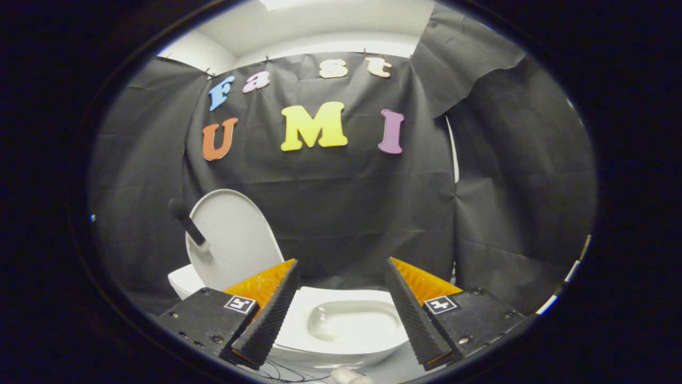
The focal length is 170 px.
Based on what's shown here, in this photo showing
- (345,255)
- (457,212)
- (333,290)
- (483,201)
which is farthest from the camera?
(345,255)

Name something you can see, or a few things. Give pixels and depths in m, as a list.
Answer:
- open white toilet bowl (346,320): 0.387 m

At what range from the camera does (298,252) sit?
1007 millimetres

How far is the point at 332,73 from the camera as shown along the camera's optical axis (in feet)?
2.80

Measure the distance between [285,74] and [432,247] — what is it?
5.377 feet

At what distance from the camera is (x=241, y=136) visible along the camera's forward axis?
2.927 ft

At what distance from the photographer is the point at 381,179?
952 mm

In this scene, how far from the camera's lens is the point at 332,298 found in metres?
0.48

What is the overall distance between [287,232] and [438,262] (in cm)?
96.0

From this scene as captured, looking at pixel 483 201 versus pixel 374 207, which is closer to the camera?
pixel 483 201

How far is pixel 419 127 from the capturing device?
2.901 ft

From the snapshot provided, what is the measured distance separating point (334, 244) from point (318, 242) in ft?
0.33

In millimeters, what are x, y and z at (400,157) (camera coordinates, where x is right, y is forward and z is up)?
(318, 939, 246)

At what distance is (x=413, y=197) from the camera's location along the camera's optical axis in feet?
3.12

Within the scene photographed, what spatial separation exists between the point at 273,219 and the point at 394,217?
0.73 meters

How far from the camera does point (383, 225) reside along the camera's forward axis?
991 mm

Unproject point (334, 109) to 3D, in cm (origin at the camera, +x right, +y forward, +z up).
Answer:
(-6.8, 89.2, 57.3)

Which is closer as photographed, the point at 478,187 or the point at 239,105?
the point at 478,187
